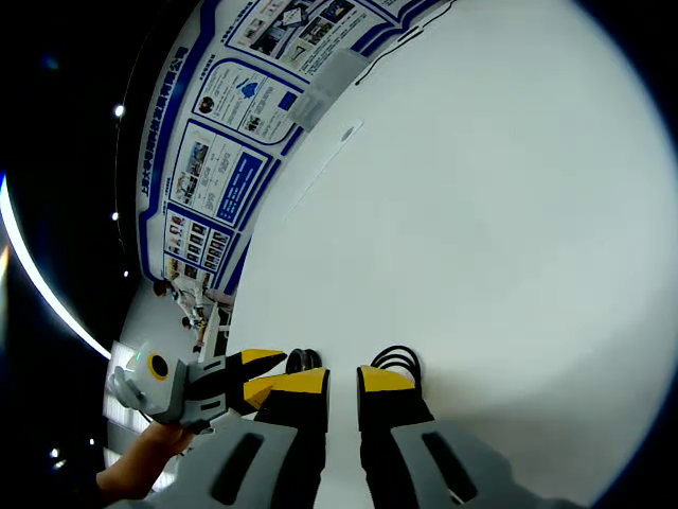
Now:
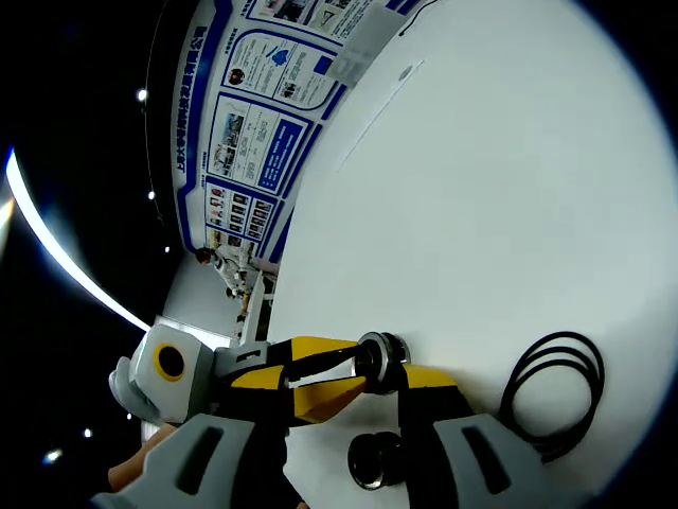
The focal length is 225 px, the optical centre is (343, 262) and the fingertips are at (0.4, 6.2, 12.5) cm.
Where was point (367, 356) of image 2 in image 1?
[292, 364]
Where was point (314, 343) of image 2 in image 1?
[257, 353]
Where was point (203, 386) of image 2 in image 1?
[181, 387]
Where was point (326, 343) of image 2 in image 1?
[265, 353]
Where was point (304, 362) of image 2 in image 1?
[249, 365]
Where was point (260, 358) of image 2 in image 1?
[221, 366]
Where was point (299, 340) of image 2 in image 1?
[247, 352]
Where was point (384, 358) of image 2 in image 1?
[302, 365]
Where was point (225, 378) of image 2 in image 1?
[195, 382]
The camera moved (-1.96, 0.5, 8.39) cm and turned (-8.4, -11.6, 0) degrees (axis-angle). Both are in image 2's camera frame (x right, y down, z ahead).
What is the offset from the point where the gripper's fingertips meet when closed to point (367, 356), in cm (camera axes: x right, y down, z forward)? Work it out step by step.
Same point in image 1: (292, 364)
Lens distortion: too large to triangulate
Depth by eye ≈ 13.5 cm
Right of the camera ≈ 1.5 cm
Down from the camera ≈ 6.0 cm
From the fingertips = (right, down, depth) − fingertips = (1.5, 6.0, 13.5) − (0.4, 6.2, 12.5) = (1.1, -0.2, 1.0) cm
Would closing now pinch that exact spot? maybe
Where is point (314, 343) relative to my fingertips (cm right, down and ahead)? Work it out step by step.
Same point in image 1: (257, 353)
Lens distortion: too large to triangulate
Depth by eye ≈ 14.8 cm
Right of the camera ≈ -2.0 cm
Down from the camera ≈ 5.6 cm
From the fingertips = (right, down, depth) − fingertips = (-2.0, 5.6, 14.8) − (0.4, 6.2, 12.5) = (-2.4, -0.6, 2.3) cm
Would closing now pinch that exact spot? no
